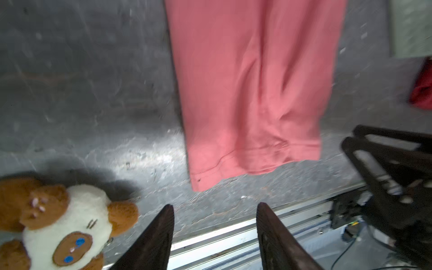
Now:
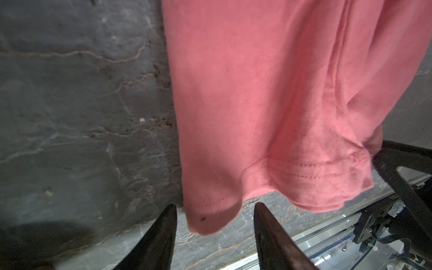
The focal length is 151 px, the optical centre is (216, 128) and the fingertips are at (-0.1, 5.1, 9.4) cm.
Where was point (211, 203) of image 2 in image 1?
[203, 171]
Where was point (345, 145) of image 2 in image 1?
[273, 139]
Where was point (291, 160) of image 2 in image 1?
[243, 148]
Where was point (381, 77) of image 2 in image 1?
[300, 101]
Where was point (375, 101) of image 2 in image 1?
[304, 114]
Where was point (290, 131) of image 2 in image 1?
[243, 134]
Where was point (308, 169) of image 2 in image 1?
[250, 151]
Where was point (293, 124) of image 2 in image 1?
[242, 130]
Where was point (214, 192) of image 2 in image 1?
[205, 166]
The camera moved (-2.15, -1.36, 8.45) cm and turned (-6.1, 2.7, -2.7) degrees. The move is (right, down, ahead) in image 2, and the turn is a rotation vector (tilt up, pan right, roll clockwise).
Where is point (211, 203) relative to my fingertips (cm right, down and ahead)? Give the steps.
In image 1: (203, 171)
Lens distortion: small
With the camera's turn undone = (203, 171) rotated by (6.1, -2.7, 2.7) degrees = (195, 153)
Parallax in y = 153 - 203 = -50 px
Pixels from centre = 153 - 128 = 25 px
Depth = (focal length · move down - pixels from centre · move ahead) / parallax = (151 · (-1.36) - 25 · 8.45) / (-50) = (-205.36 - 211.25) / (-50) = -416.61 / (-50) = 8.3 cm
Right of the camera ≈ -0.3 cm
Down from the camera ≈ 3.8 cm
Offset = (right, down, depth) - fingertips = (-0.3, 3.8, 8.3) - (-0.1, 5.1, 9.4) = (-0.2, -1.3, -1.1) cm
Would closing now pinch that exact spot? maybe
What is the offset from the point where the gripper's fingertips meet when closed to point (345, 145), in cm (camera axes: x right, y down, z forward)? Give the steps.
In image 1: (273, 139)
Lens distortion: small
With the camera's turn undone = (273, 139) rotated by (6.1, -2.7, 2.7) degrees = (265, 125)
Parallax in x = 265 - 345 = -80 px
Pixels from centre = 265 - 216 = 49 px
Depth = (focal length · move right - pixels from centre · move ahead) / parallax = (151 · (-2.15) - 49 · 8.45) / (-80) = (-324.65 - 414.05) / (-80) = -738.7 / (-80) = 9.2 cm
Right of the camera = (x - centre x) · depth / focal length = (345 - 216) · 9.2 / 151 = 7.9 cm
Down from the camera = (y - centre y) · depth / focal length = (145 - 128) · 9.2 / 151 = 1.0 cm
Offset = (right, down, depth) - fingertips = (7.9, 1.0, 9.2) - (-0.1, 5.1, 9.4) = (8.0, -4.1, -0.2) cm
Would closing now pinch that exact spot? no
